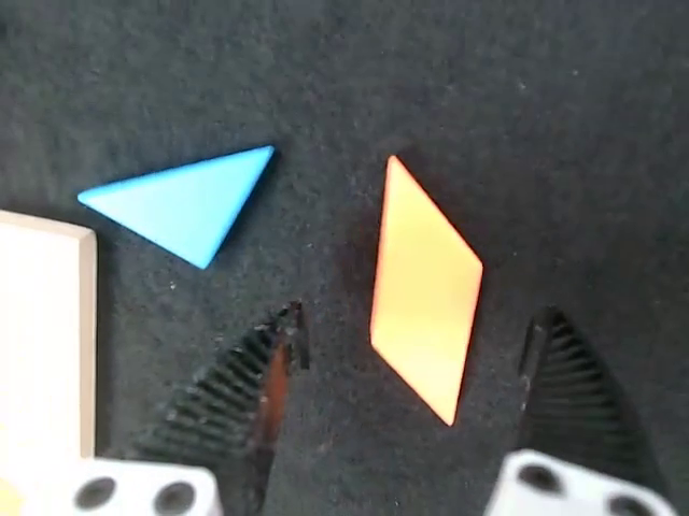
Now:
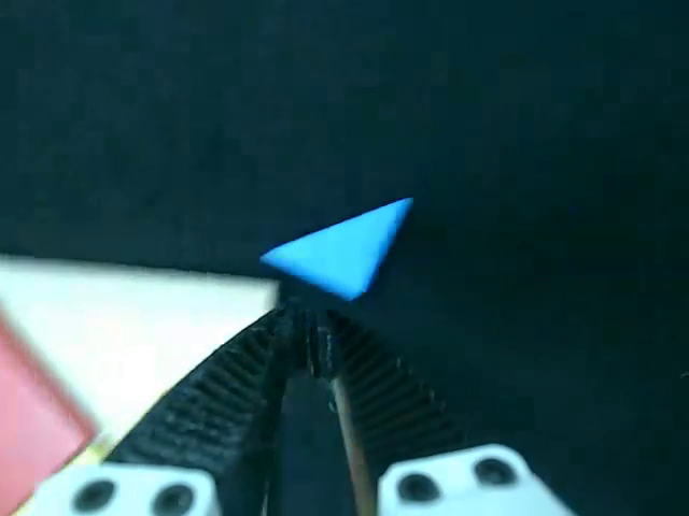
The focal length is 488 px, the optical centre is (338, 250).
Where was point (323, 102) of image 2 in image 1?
out of view
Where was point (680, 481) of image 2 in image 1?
hidden
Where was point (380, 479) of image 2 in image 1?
on the gripper
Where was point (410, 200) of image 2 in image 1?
[270, 150]
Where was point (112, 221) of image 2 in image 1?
out of view
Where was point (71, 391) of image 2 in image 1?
out of view
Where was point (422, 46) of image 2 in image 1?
out of view
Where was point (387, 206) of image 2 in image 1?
[236, 155]
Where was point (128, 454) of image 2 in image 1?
on the gripper
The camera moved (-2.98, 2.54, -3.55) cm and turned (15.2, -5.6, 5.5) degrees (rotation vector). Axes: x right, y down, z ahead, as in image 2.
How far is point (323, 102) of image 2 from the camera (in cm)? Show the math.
Same point in image 1: out of view, so can't triangulate
Estimated depth ≈ 16.2 cm
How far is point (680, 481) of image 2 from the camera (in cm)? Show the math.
Same point in image 1: hidden, so can't triangulate
Estimated depth ≈ 16.5 cm
